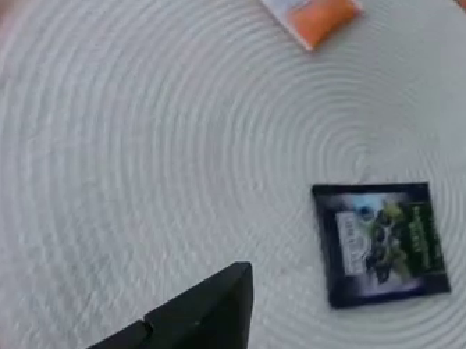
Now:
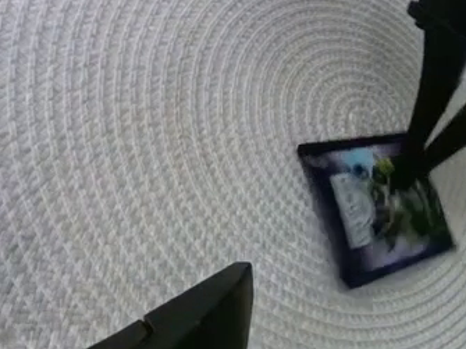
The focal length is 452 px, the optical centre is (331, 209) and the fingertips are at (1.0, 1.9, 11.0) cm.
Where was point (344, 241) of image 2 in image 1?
[340, 268]
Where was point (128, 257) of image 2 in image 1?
[175, 277]
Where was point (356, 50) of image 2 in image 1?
[364, 108]
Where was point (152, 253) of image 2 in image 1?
[194, 274]
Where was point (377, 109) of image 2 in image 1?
[381, 157]
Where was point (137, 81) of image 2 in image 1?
[184, 137]
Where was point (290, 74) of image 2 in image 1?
[306, 128]
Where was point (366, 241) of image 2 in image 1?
[359, 271]
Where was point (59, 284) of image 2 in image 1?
[124, 295]
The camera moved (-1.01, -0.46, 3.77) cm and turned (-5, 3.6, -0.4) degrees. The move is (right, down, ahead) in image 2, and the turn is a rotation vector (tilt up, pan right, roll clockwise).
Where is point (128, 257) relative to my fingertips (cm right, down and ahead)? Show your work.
In image 1: (175, 277)
Lens distortion: small
Without the rotation = (175, 277) rotated by (5, -3.6, 0.4) degrees = (144, 237)
Parallax in y = 237 − 257 = -20 px
Pixels from centre = 237 − 209 = 28 px
Depth = (focal length × move down − pixels from centre × move ahead) ÷ parallax = (452 × (-0.46) − 28 × 3.77) ÷ (-20) = (-207.92 − 105.56) ÷ (-20) = -313.48 ÷ (-20) = 15.7 cm
Right of the camera = (x − centre x) × depth ÷ focal length = (128 − 331) × 15.7 ÷ 452 = -7.1 cm
Down from the camera = (y − centre y) × depth ÷ focal length = (257 − 209) × 15.7 ÷ 452 = 1.7 cm
From the fingertips = (right, down, depth) − fingertips = (-7.1, 1.7, 15.7) − (1.0, 1.9, 11.0) = (-8.1, -0.2, 4.7) cm
Between the fingers? no
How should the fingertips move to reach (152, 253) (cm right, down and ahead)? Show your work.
In image 1: (194, 274)
Lens distortion: small
Without the rotation = (194, 274) rotated by (5, -3.6, 0.4) degrees = (163, 234)
Parallax in y = 234 − 253 = -19 px
Pixels from centre = 234 − 209 = 25 px
Depth = (focal length × move down − pixels from centre × move ahead) ÷ parallax = (452 × (-0.46) − 25 × 3.77) ÷ (-19) = (-207.92 − 94.25) ÷ (-19) = -302.17 ÷ (-19) = 15.9 cm
Right of the camera = (x − centre x) × depth ÷ focal length = (152 − 331) × 15.9 ÷ 452 = -6.3 cm
Down from the camera = (y − centre y) × depth ÷ focal length = (253 − 209) × 15.9 ÷ 452 = 1.5 cm
From the fingertips = (right, down, depth) − fingertips = (-6.3, 1.5, 15.9) − (1.0, 1.9, 11.0) = (-7.3, -0.4, 4.9) cm
Between the fingers? no
